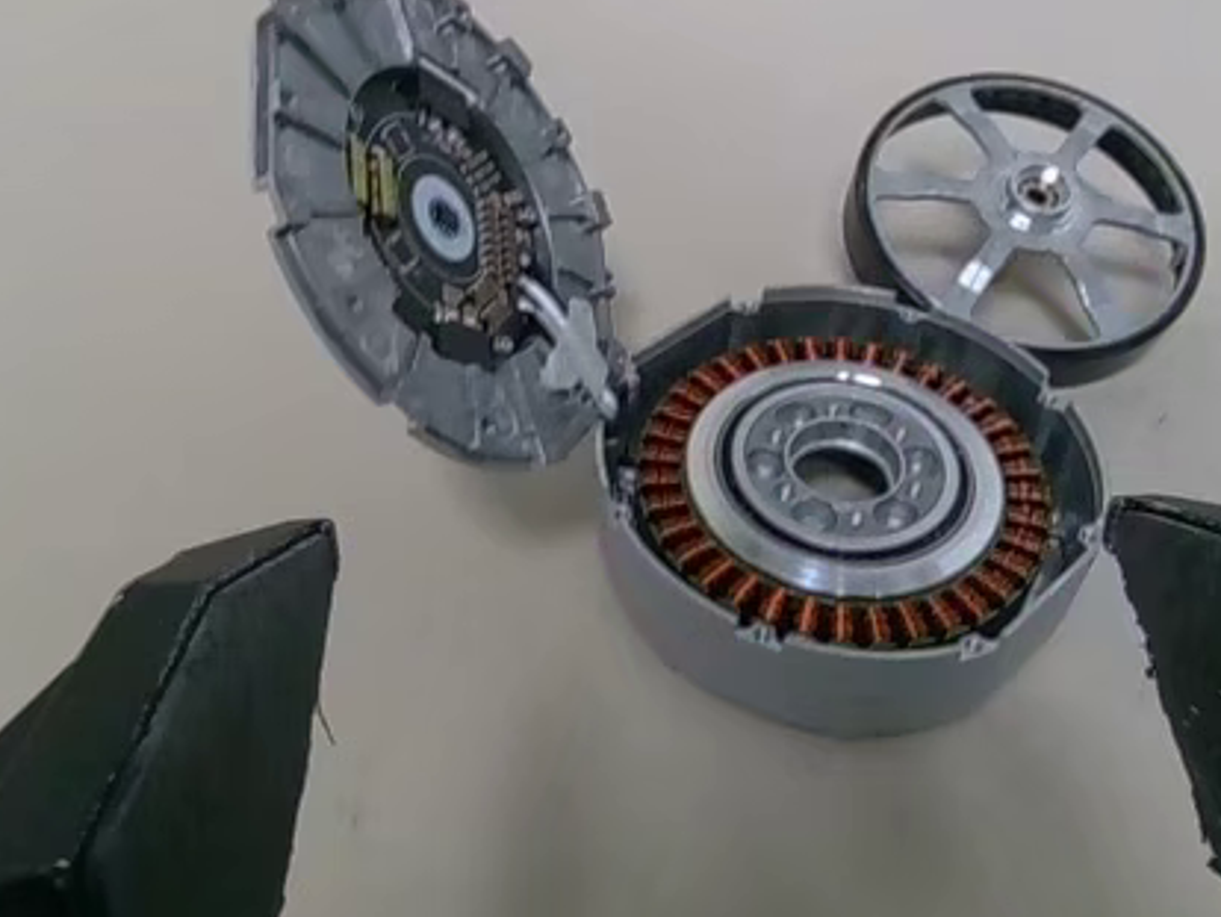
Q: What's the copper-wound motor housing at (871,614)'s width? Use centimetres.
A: 8.6
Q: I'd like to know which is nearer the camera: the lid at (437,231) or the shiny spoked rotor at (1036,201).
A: lid
